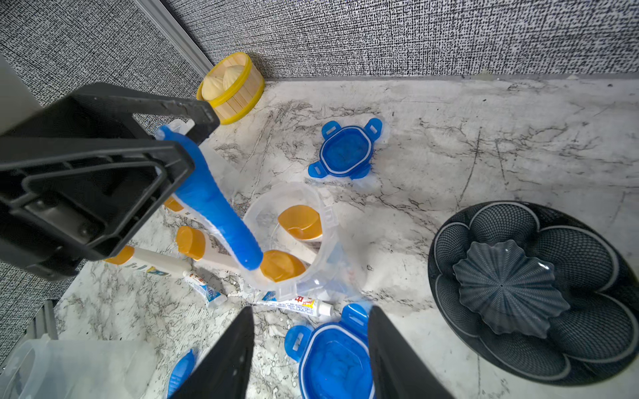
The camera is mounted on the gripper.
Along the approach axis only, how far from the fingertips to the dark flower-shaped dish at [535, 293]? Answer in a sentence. In the gripper's forward direction, the gap from the tips to the dark flower-shaped dish measures 6.9 cm.
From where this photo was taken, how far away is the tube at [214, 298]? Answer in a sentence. The tube at [214, 298] lies at roughly 32.8 cm from the camera.
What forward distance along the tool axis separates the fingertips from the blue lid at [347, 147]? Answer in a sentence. The fingertips would draw even with the blue lid at [347, 147] after a forward move of 28.9 cm.
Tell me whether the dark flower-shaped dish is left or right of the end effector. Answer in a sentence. Measured against the claw, the dark flower-shaped dish lies right.
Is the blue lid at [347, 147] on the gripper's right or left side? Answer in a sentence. To reach the blue lid at [347, 147], the hand has to go right.
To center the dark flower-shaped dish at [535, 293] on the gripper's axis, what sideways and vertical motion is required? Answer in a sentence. The gripper should go 18.4 cm to the right and 6.3 cm down.
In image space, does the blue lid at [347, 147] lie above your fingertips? Yes.
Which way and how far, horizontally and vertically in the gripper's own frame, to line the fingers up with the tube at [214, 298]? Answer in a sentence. The gripper should go 14.5 cm to the left and 18.7 cm down.
